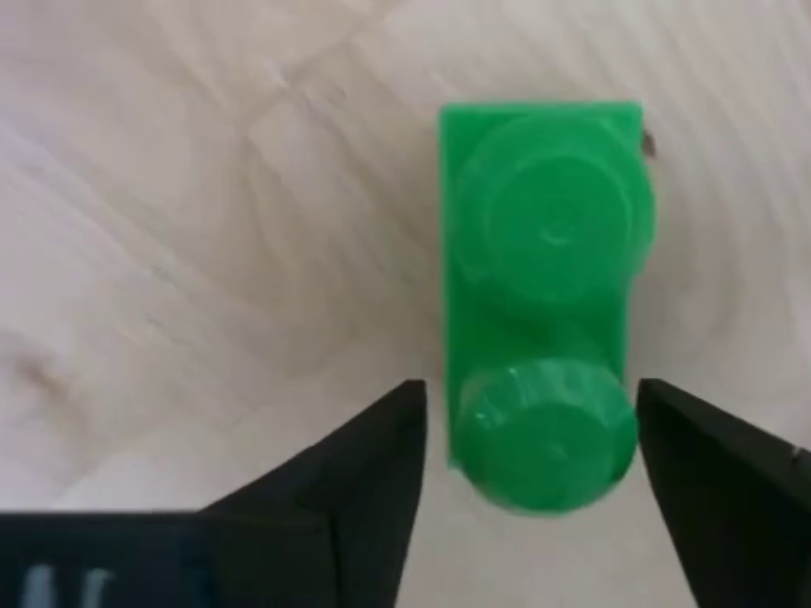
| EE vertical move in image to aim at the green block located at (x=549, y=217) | Up. |
